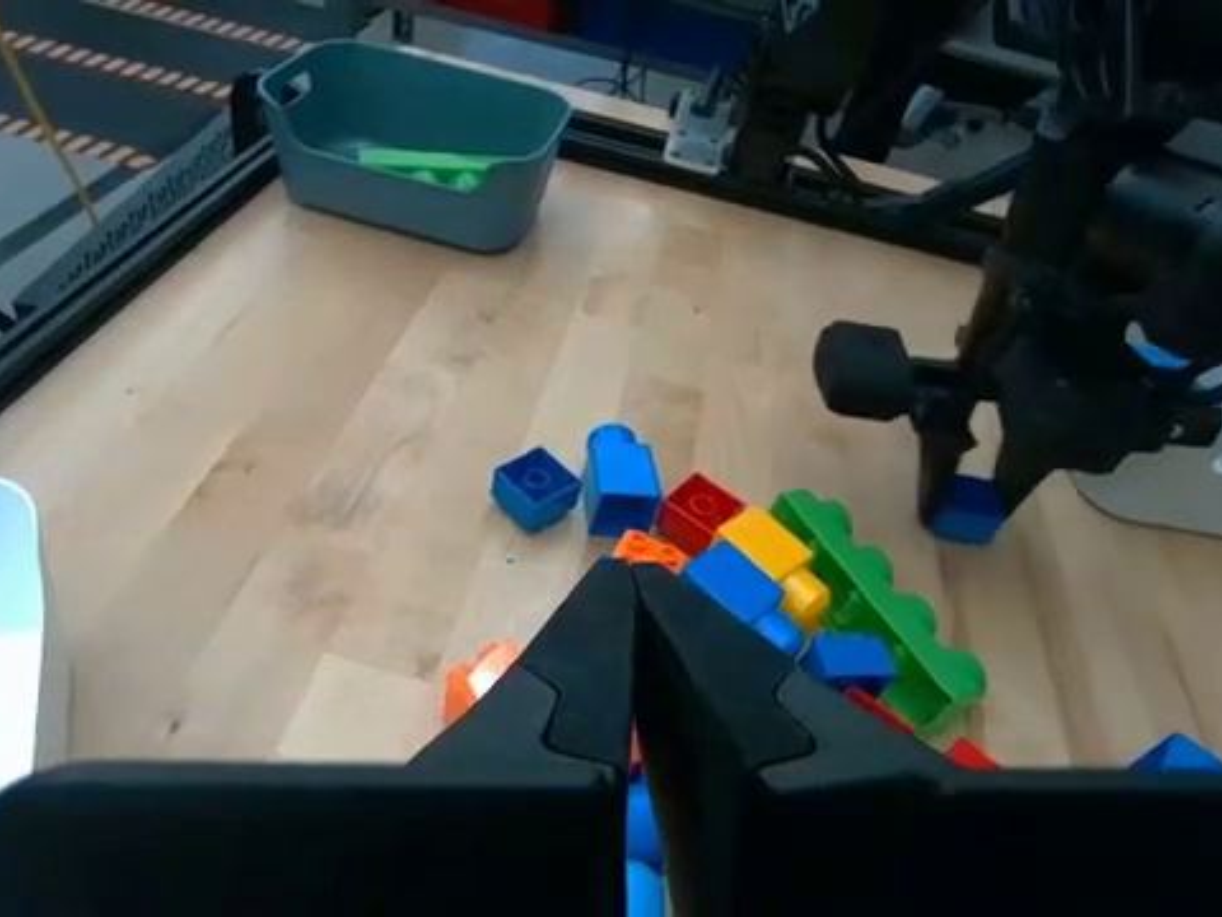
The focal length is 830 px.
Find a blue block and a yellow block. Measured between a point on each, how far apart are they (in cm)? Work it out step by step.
Blue block: pixel (625, 495), depth: about 39.4 cm
Yellow block: pixel (754, 531), depth: about 38.8 cm
Difference across the image: about 6.3 cm
Depth difference = 39.4 - 38.8 = 0.6 cm
Distance = sqrt(difference across the image^2 + depth difference^2) = sqrt(6.3^2 + 0.6^2) = 6.3 cm
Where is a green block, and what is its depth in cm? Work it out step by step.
Position in the image: (940, 683)
Opposite edges: (775, 502), (961, 714)
Span in pixels = sqrt((961 - 775)^2 + (714 - 502)^2) = 282 px
True span: about 12.3 cm
Distance = focal length * true span / span in pixels = 830 * 12.3 / 282 = 36.2 cm
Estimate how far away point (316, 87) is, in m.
0.612
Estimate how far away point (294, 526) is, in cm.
38.5
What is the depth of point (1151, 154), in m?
0.305
